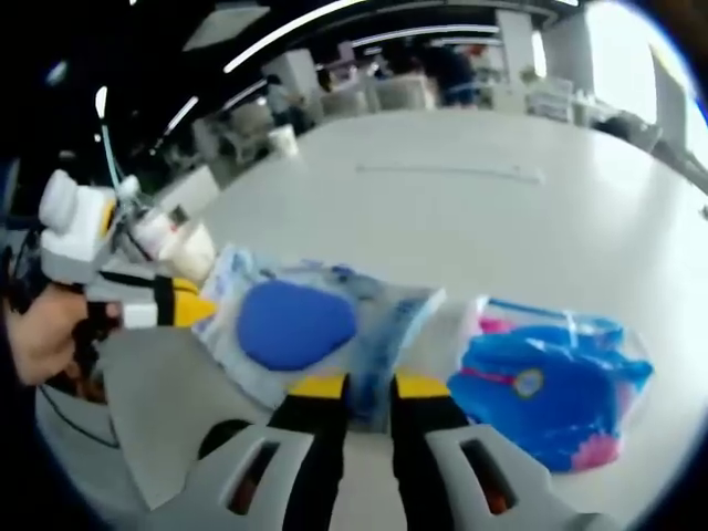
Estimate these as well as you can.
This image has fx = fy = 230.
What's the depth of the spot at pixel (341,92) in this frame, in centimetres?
I'd estimate 206.7 centimetres.

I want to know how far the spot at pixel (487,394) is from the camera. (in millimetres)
About 98 millimetres.

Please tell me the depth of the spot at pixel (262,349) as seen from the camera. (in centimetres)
Looks like 15.2 centimetres.

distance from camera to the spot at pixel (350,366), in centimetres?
13.1 centimetres from the camera.

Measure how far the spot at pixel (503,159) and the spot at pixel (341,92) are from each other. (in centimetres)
It's about 257.6 centimetres.

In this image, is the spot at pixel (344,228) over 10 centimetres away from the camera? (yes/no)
Yes

